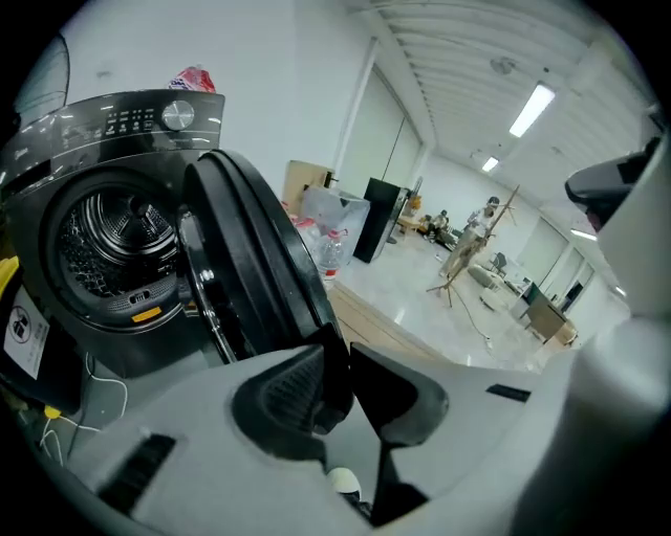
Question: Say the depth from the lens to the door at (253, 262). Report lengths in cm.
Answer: It's about 9 centimetres away.

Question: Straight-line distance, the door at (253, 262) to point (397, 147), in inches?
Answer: Just about 155 inches.

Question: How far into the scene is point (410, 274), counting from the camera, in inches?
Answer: Its depth is about 87 inches.

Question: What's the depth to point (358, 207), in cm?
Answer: It's about 145 centimetres away.

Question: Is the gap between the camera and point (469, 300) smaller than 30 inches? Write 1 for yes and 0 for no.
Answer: 0

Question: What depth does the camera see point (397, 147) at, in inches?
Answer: The camera is 108 inches from point (397, 147).

